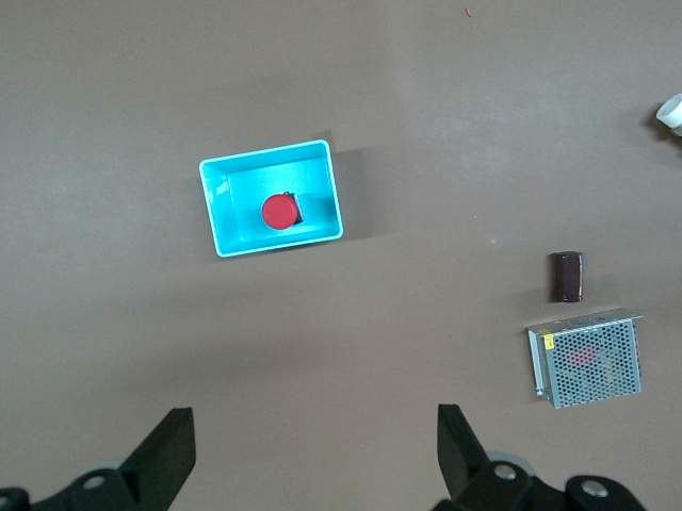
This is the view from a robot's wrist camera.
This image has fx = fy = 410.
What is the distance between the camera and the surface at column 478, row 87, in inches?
19.8
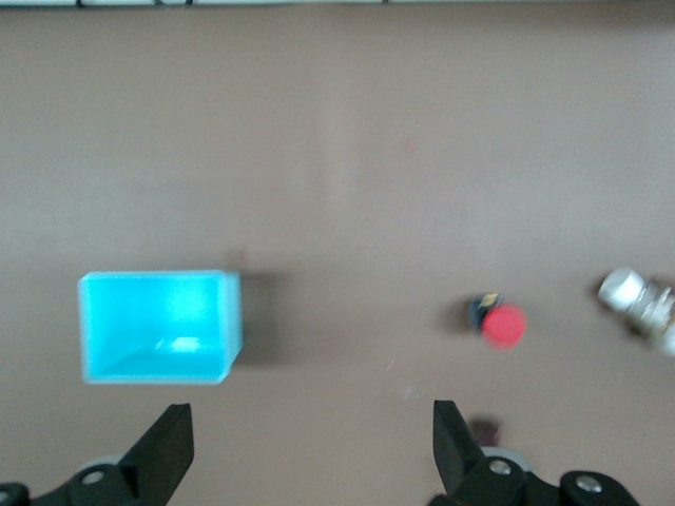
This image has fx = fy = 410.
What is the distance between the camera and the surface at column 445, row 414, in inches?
5.4
